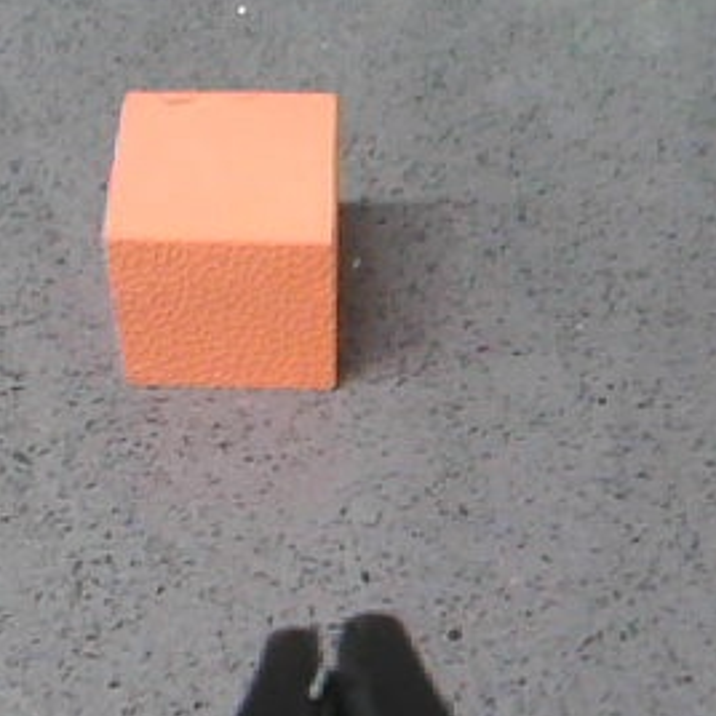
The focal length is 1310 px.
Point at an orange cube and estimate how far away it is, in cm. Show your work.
Location: (223, 188)
Edge pixels: (221, 92), (221, 386)
Apparent size = 386 - 92 = 294 px
Physical size ~ 8.2 cm
Depth = focal length * physical size / apparent size = 1310 * 8.2 / 294 = 36.5 cm
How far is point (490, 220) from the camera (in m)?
0.42
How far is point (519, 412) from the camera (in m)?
0.37
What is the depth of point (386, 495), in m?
0.35
